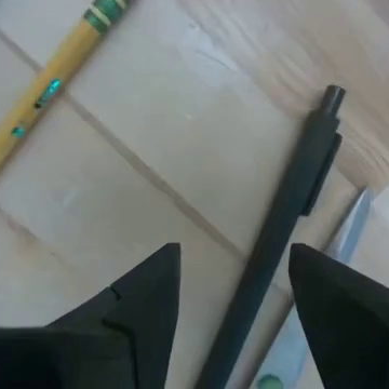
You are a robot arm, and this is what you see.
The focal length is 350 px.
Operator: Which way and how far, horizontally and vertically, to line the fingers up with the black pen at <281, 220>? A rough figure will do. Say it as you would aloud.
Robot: seventeen millimetres right and four millimetres up
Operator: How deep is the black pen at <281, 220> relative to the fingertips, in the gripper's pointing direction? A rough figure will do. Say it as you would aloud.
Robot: seventeen millimetres
